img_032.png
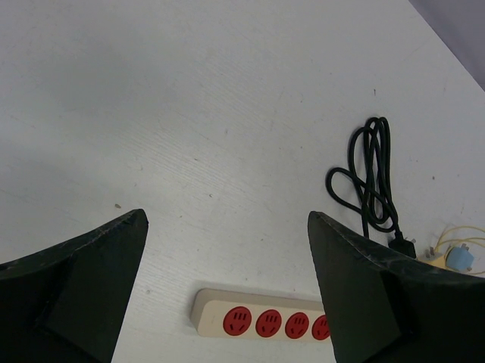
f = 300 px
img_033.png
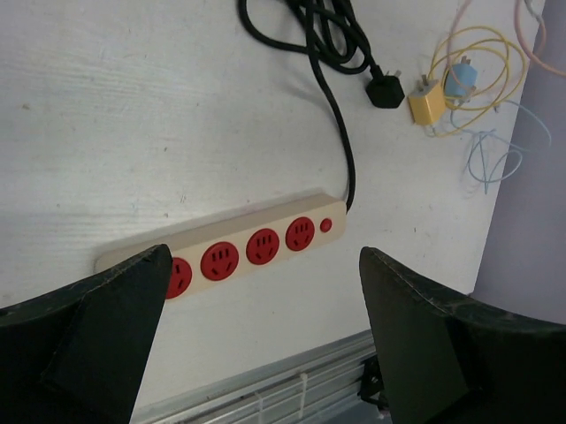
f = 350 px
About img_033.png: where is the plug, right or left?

right

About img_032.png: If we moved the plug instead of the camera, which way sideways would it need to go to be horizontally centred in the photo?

left

